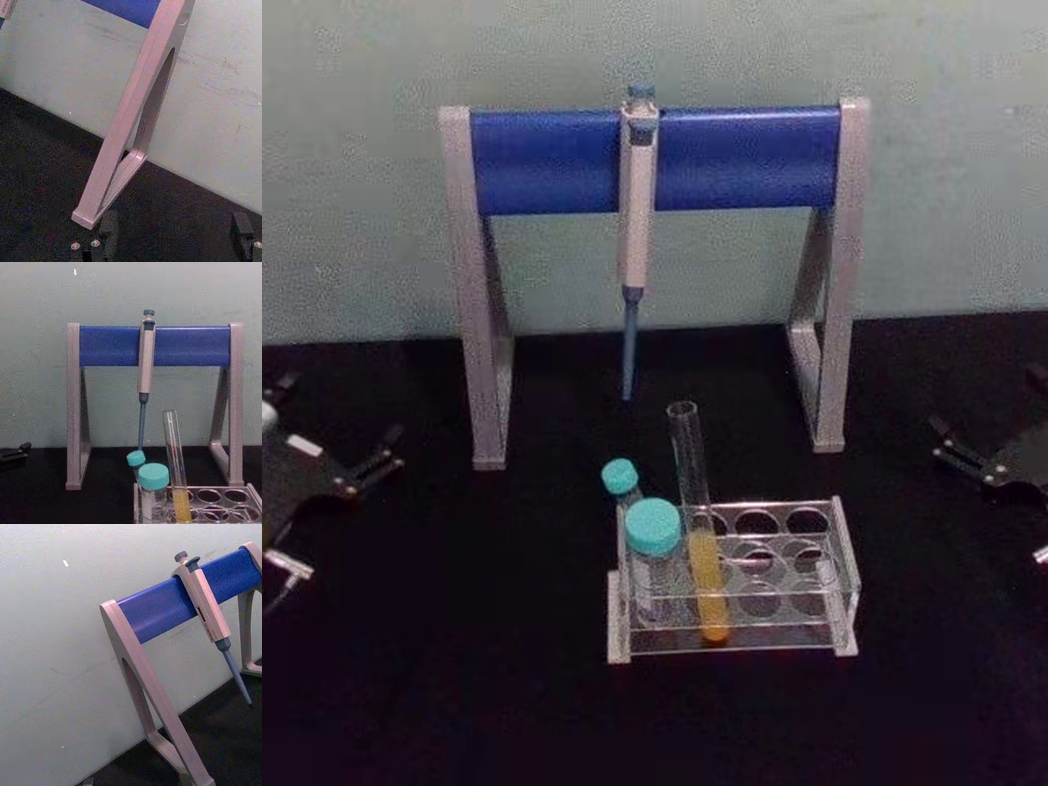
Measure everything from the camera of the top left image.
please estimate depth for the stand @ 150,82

Roughly 0.266 meters

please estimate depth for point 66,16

Roughly 0.428 meters

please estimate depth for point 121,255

Roughly 0.288 meters

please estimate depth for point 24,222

Roughly 0.291 meters

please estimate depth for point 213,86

Roughly 0.379 meters

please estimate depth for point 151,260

Roughly 0.290 meters

